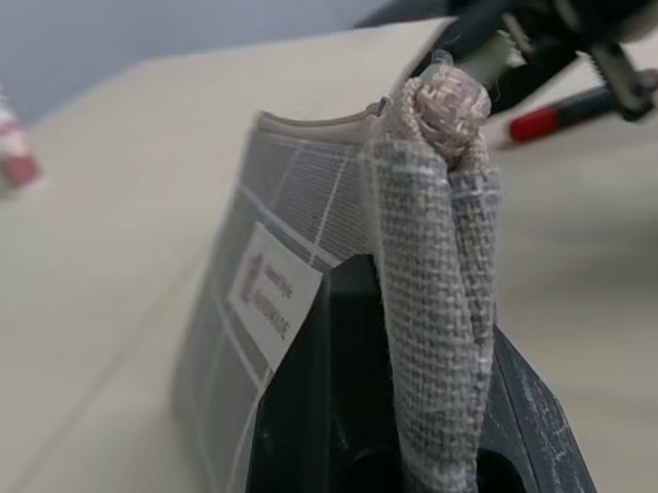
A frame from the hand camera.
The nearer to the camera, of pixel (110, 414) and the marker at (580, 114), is pixel (110, 414).
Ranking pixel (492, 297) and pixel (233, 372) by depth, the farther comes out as pixel (233, 372).
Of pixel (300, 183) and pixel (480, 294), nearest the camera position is pixel (480, 294).
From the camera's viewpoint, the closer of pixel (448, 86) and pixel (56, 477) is pixel (448, 86).
